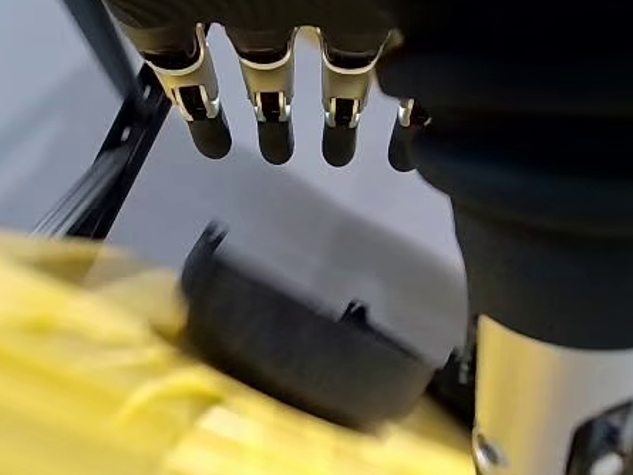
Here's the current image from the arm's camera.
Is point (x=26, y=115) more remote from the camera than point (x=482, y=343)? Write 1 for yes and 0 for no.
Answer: 1
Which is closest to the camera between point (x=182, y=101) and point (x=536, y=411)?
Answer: Point (x=536, y=411)
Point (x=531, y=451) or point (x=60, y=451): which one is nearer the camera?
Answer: Point (x=531, y=451)
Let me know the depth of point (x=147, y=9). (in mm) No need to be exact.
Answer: 77 millimetres
